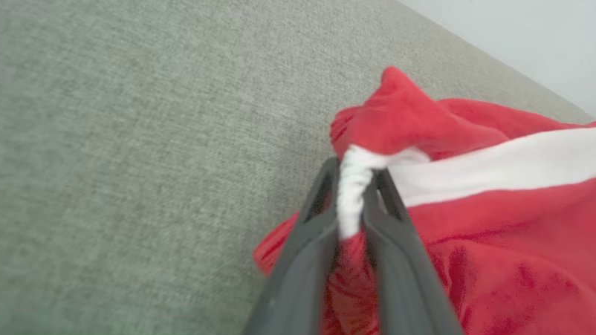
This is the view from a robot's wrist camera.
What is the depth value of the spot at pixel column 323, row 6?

around 0.181 m

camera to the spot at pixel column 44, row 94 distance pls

around 0.096 m

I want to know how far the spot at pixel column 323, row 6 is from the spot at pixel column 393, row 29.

around 0.050 m

